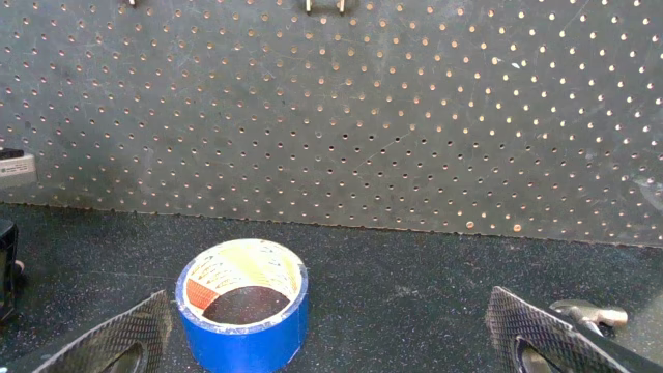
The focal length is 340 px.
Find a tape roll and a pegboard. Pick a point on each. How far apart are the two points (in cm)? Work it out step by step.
Tape roll: at (256, 346), depth ≈ 21.4 cm
Pegboard: at (454, 115), depth ≈ 32.2 cm
Offset in the image plane ≈ 23.7 cm
Depth offset = 32.2 − 21.4 = 10.8 cm
Distance = √(offset in the image plane² + depth offset²) = √(23.7² + 10.8²) = 26.0 cm
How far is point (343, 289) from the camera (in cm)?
30.2
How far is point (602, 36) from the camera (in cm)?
28.9
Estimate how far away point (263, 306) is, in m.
0.28
